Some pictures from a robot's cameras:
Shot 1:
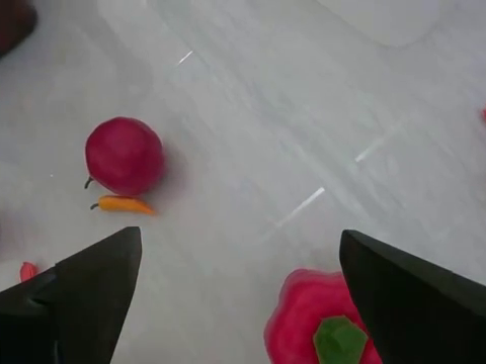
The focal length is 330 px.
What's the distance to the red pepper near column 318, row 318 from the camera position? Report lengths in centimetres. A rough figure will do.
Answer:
18
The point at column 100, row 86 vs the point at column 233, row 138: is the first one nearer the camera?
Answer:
no
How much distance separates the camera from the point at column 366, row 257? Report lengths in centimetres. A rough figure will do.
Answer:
9
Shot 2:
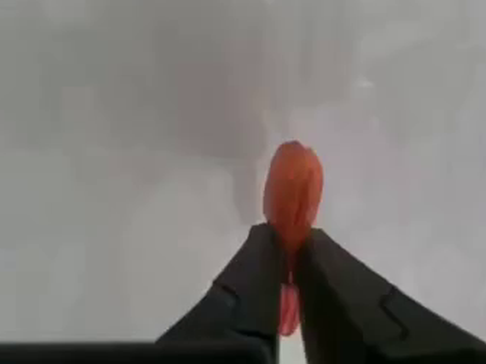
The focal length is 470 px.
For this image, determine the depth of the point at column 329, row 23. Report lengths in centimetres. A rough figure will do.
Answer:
11
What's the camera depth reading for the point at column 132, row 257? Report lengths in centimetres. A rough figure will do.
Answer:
13
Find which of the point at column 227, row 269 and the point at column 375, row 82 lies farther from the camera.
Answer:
point at column 375, row 82
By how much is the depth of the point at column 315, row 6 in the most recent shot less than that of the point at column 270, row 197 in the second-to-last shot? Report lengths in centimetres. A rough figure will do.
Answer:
17
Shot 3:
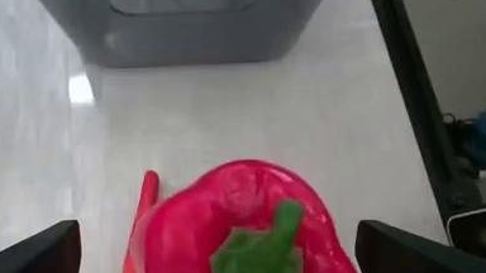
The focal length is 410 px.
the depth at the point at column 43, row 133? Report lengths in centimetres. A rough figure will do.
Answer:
20
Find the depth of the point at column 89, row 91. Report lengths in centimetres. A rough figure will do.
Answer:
21
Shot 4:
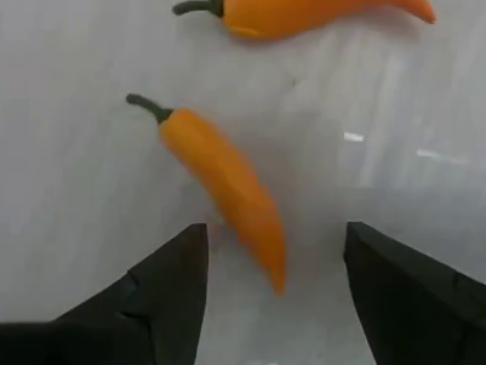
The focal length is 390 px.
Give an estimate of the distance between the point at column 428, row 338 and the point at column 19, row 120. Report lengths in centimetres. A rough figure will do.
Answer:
12
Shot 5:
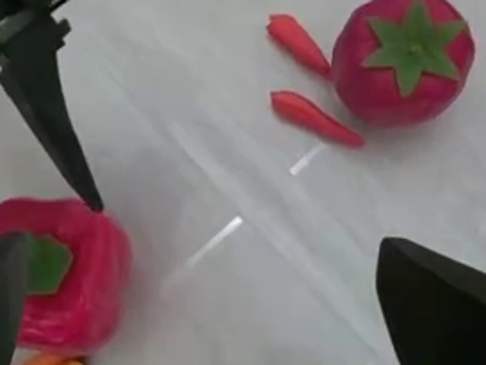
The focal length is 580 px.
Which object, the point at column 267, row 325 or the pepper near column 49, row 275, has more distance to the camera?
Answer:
point at column 267, row 325
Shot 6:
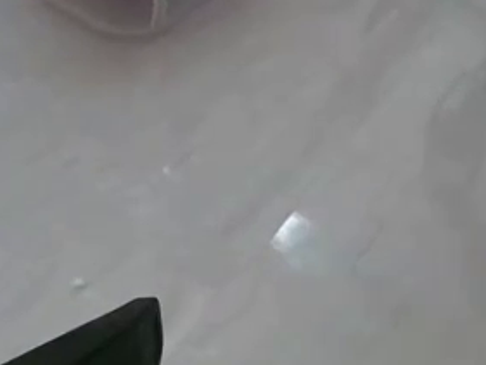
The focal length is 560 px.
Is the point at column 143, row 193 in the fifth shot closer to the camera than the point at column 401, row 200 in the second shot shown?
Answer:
no
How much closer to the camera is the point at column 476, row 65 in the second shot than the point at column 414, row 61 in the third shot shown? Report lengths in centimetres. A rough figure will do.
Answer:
11
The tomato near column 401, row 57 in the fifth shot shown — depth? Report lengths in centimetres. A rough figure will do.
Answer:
28
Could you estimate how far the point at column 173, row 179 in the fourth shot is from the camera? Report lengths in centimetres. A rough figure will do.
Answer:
11
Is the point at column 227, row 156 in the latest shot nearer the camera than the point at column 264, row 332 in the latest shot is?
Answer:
no
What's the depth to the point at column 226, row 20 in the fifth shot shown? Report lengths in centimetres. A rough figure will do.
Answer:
36
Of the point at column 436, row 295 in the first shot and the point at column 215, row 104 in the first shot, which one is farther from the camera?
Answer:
point at column 215, row 104 in the first shot
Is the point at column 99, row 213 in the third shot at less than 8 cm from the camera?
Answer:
no
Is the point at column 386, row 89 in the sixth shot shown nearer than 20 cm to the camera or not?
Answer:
no
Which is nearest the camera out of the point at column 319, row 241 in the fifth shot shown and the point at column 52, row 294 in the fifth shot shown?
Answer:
point at column 52, row 294 in the fifth shot shown
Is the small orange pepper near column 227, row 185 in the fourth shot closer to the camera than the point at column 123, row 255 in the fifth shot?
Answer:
yes
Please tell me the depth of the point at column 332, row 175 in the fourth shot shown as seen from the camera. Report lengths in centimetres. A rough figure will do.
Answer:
11
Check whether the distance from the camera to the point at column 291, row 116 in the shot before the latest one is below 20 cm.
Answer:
no
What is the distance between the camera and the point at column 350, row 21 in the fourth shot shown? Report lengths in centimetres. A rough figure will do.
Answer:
11
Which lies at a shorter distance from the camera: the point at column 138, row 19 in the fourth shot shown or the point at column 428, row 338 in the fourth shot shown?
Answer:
point at column 428, row 338 in the fourth shot shown
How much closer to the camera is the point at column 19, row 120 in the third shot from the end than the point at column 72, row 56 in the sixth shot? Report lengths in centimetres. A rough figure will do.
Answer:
13
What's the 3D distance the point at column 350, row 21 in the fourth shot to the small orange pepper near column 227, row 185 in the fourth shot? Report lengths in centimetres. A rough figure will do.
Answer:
6
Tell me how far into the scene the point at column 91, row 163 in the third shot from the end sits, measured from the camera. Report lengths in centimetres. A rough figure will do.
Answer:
12
